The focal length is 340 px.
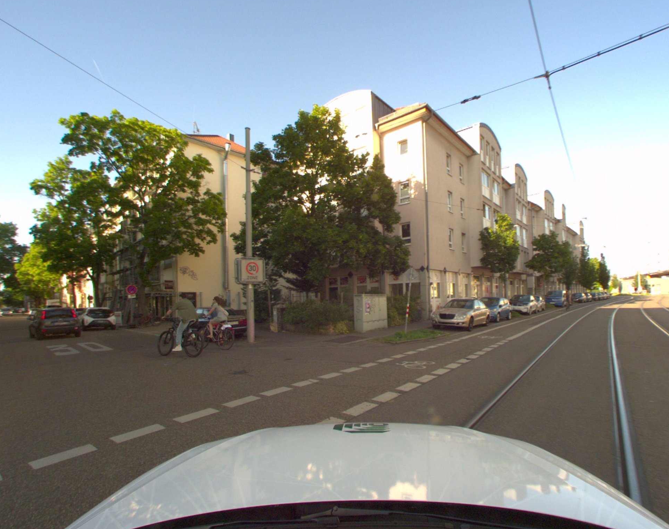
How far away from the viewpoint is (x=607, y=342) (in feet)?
30.4

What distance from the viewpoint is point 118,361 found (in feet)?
30.6

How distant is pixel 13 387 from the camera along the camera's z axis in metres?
6.92

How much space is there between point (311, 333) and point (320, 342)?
107 inches

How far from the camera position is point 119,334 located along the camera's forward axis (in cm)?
1888

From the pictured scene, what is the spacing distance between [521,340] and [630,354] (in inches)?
124

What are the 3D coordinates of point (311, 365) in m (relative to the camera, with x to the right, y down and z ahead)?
(-0.51, 2.29, 7.68)

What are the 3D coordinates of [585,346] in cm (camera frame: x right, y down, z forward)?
(694, 222, 870)

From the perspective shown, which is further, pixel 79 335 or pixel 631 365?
pixel 79 335

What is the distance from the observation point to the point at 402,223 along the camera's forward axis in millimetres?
22349

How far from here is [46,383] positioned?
7.10 m

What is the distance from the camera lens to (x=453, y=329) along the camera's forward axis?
15327 millimetres

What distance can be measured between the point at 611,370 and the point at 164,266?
1201 inches

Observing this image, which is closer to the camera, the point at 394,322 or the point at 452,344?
the point at 452,344

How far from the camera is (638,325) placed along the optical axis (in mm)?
13225

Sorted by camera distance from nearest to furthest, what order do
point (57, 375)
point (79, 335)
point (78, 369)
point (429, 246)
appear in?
point (57, 375) → point (78, 369) → point (79, 335) → point (429, 246)

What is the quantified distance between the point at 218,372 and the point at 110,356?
5.25 metres

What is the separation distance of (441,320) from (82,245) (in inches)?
1284

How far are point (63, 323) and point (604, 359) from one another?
69.8ft

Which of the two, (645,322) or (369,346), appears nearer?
(369,346)

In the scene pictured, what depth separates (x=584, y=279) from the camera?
55.2 metres

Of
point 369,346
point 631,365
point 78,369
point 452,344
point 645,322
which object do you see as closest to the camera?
point 631,365

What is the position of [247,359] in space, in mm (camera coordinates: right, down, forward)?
(-2283, 2506, 8982)
